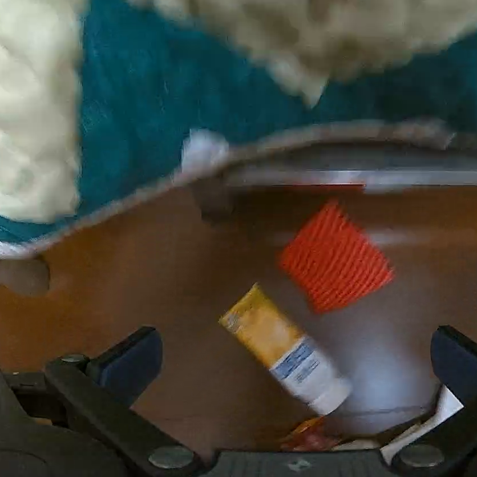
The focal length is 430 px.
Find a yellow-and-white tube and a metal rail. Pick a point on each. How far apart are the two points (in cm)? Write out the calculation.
Yellow-and-white tube: pixel (268, 328), depth ≈ 38.5 cm
Metal rail: pixel (416, 177), depth ≈ 37.0 cm
Offset across the image ≈ 19.1 cm
Depth offset = 38.5 - 37.0 = 1.5 cm
Straight-line distance = √(offset across the image² + depth offset²) = √(19.1² + 1.5²) = 19.2 cm
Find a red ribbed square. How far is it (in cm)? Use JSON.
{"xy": [336, 266], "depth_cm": 43.9}
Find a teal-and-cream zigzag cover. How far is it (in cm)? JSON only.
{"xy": [302, 20], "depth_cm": 15.0}
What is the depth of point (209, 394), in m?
0.416
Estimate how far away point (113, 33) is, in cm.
13.4
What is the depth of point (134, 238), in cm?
45.1
